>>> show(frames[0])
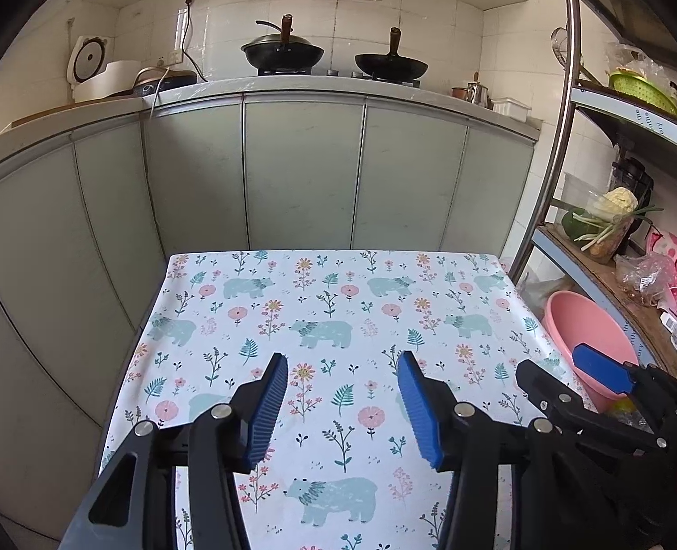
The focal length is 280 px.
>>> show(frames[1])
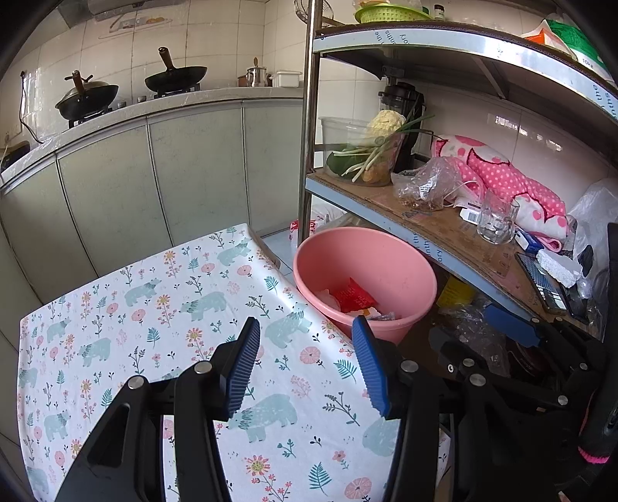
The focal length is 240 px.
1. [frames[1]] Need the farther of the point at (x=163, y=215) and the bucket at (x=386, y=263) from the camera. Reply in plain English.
The point at (x=163, y=215) is more distant.
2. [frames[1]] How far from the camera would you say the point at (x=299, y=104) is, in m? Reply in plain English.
0.945 meters, roughly.
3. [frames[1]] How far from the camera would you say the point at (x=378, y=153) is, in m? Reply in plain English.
It's about 0.494 meters away.
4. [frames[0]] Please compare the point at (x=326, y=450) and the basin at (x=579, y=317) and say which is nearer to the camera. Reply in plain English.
The nearer one is the point at (x=326, y=450).
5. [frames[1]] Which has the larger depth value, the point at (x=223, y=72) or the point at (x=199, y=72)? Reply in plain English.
The point at (x=223, y=72) is the more distant one.
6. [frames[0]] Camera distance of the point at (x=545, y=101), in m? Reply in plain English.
The point at (x=545, y=101) sits about 0.751 meters away.
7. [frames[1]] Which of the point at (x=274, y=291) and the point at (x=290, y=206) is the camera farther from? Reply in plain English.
The point at (x=290, y=206).
